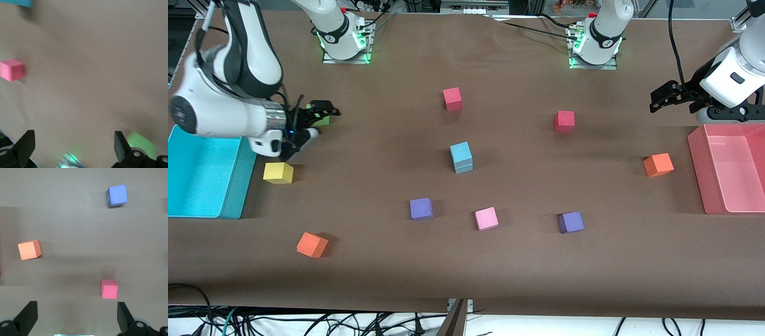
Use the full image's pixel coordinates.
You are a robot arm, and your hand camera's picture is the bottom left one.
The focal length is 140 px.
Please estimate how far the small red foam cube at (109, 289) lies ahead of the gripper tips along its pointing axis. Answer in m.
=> approx. 0.373 meters
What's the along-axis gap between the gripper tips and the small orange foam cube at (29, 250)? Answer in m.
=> approx. 0.347 meters
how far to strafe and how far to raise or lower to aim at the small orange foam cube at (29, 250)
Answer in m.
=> left: 0.204 meters and up: 0.045 meters
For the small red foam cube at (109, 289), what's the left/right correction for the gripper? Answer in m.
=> right: 0.102 meters
